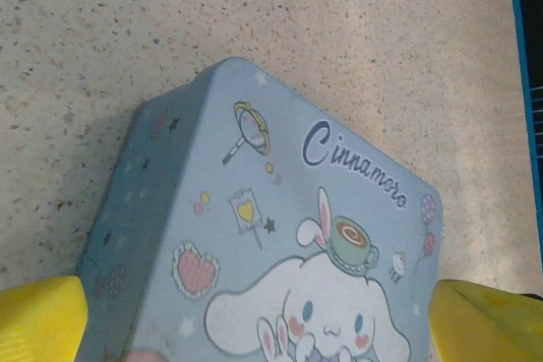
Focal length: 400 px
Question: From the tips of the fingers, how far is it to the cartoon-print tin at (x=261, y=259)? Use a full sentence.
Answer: The distance from the fingertips to the cartoon-print tin at (x=261, y=259) is 2.1 inches.

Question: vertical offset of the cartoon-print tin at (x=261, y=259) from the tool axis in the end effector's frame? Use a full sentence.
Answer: The up/down offset of the cartoon-print tin at (x=261, y=259) from the tool axis, in the gripper's own frame, is 1.1 inches down.

